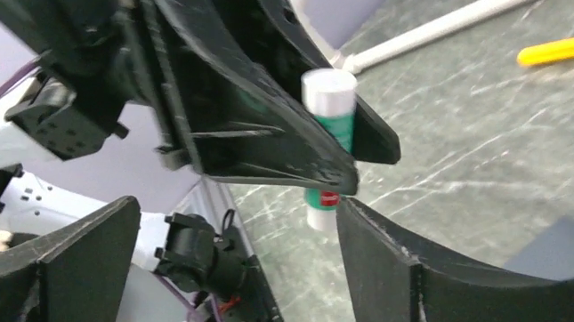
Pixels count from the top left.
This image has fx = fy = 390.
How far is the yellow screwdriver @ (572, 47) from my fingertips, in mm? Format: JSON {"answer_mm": 446}
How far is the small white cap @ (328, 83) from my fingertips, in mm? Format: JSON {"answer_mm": 58}
